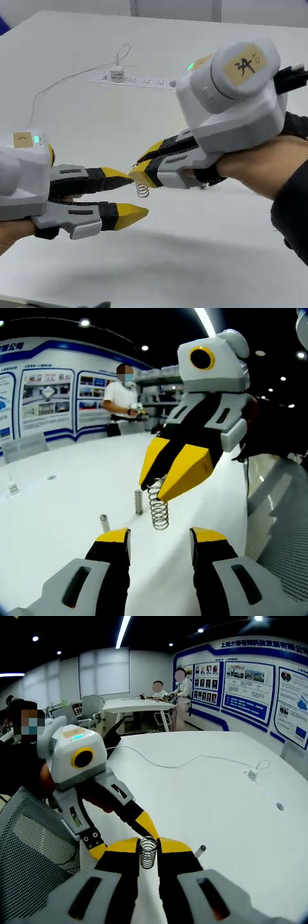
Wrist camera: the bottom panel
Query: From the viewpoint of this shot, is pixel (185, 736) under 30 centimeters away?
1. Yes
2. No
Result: 2
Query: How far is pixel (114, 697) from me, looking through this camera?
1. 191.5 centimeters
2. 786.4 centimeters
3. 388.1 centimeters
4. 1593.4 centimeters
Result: 3
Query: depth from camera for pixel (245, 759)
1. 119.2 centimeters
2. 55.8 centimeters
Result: 2
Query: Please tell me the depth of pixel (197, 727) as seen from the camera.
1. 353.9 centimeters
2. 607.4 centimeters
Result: 1
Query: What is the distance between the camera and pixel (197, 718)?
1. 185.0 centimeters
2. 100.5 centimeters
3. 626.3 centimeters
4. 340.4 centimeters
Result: 4
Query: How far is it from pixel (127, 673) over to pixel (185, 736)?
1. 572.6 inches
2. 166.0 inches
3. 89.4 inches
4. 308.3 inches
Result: 2
